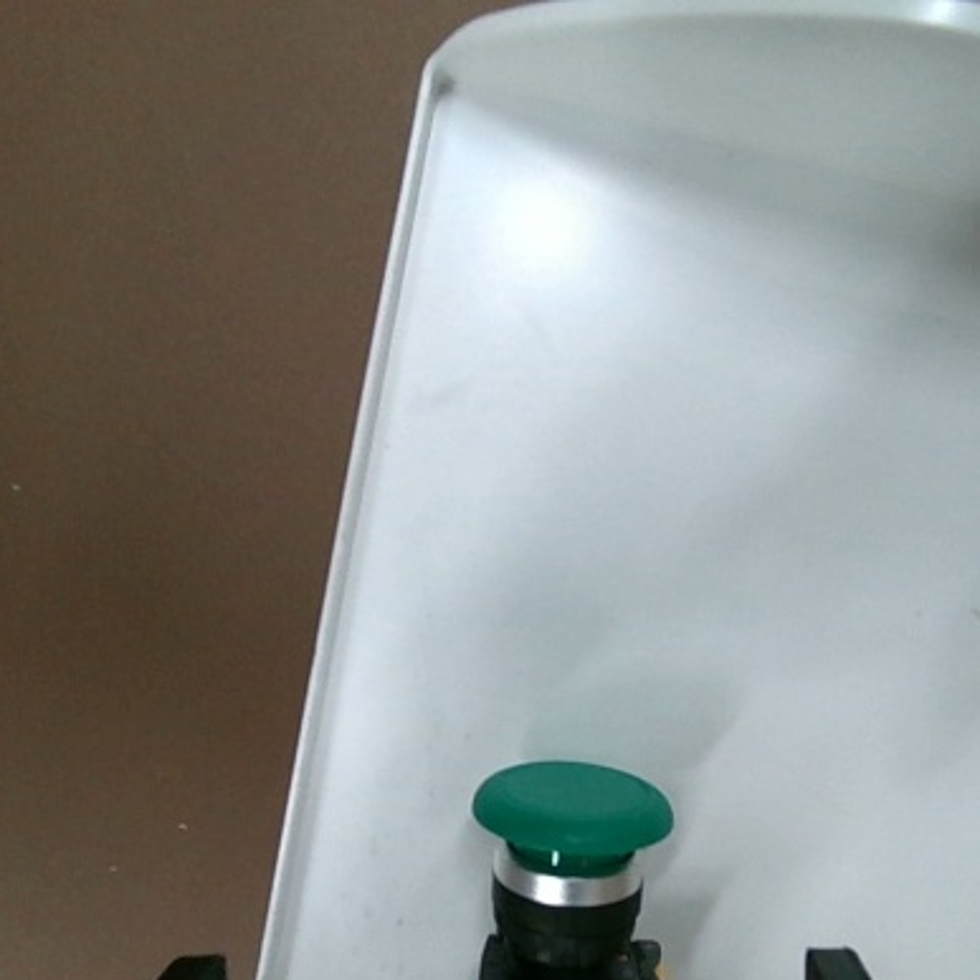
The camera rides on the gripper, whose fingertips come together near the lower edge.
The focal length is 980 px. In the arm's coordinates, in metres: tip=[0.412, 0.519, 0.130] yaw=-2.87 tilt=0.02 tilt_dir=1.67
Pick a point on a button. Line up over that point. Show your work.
Button: pixel (563, 976)
Spot straight below the gripper: (521, 925)
Offset right in the image ≈ 0.007 m
Offset up in the image ≈ -0.011 m
Image right, in the arm's axes = (cos(yaw), sin(yaw)) = (cos(-2.87), sin(-2.87)) = (-0.963, -0.268)
Image up, in the arm's axes = (-sin(yaw), cos(yaw)) = (0.268, -0.963)
Move = offset right × image right + offset up × image up = 0.007 × (-0.963, -0.268) + (-0.011) × (0.268, -0.963) = (-0.010, 0.009) m
Goal = tip + move = (0.412, 0.519) + (-0.010, 0.009) = (0.402, 0.528) m
Length of the move = √((-0.010)² + 0.009²) = 0.013 m
Lined up before moving (within 0.02 m)? 0.013 < 0.02, so yes
